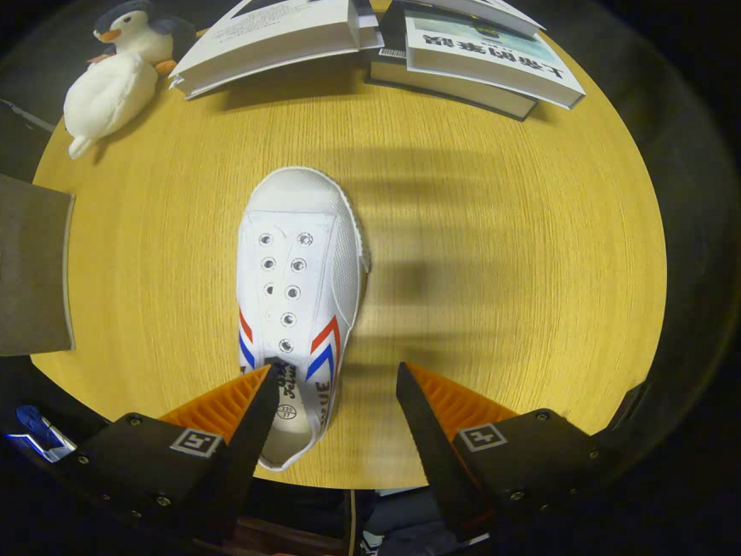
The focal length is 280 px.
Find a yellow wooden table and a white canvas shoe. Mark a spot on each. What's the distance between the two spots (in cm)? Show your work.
Yellow wooden table: at (507, 285), depth ≈ 19.4 cm
White canvas shoe: at (297, 285), depth ≈ 16.6 cm
Offset across the image ≈ 16.0 cm
Depth offset = 19.4 - 16.6 = 2.8 cm
Distance = sqrt(offset across the image^2 + depth offset^2) = sqrt(16.0^2 + 2.8^2) = 16.2 cm
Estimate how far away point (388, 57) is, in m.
0.177
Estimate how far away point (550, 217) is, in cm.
19.1
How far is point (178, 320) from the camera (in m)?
0.234
